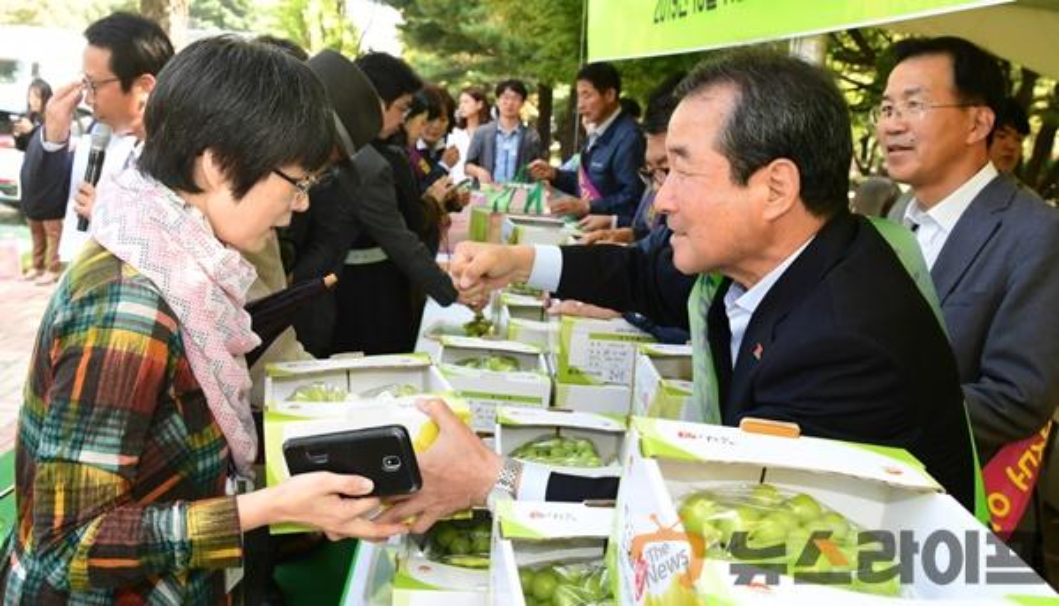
deeper object, the white cardboard box at pixel (355,375) vs the plastic bag at pixel (786,537): the white cardboard box
shallower of the microphone and the cardboard box of grapes at pixel (343,421): the cardboard box of grapes
the pink scarf depth (from camera): 1.78 m
the microphone end-to-end length: 0.24 m
